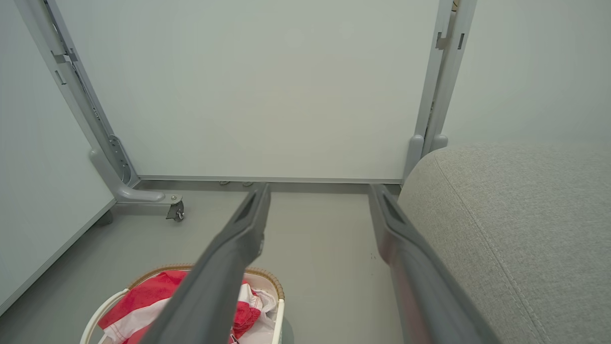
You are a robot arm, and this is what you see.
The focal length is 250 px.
> From the camera's point of view, is point (117, 270) or point (388, 253) farther away?
Point (117, 270).
> Please tell me the depth of point (111, 328) as seen from the camera.
40.8 centimetres.
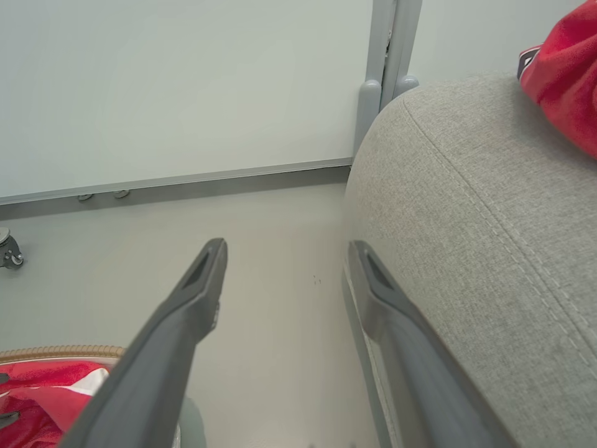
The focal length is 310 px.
> From the camera's point of view, is point (79, 88) or point (470, 147) farther away?
Point (79, 88).
> Please tell me the depth of point (341, 150) as seen from the camera.
65.0 centimetres.
